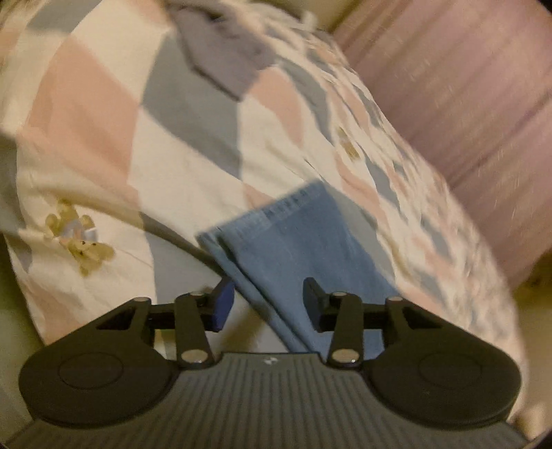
Input: closest to cam between pixel (98, 146) and pixel (421, 280)?
Output: pixel (98, 146)
Input: What's the as-the-crow-flies distance from pixel (98, 146) to pixel (421, 280)? A rough figure will do.
Output: 20 inches
Input: Say which is nearer to the lens: pixel (125, 251) or pixel (341, 149).
Output: pixel (125, 251)
Input: How far is pixel (368, 225) from me, looking through this camera? A rough figure will do.
Output: 15 inches
Input: Which is nearer to us in this shot, pixel (284, 40) or pixel (210, 151)?
Output: pixel (210, 151)
Input: Using depth, how far is pixel (368, 225) from pixel (284, 40)? A rough figure will do.
Output: 21 inches
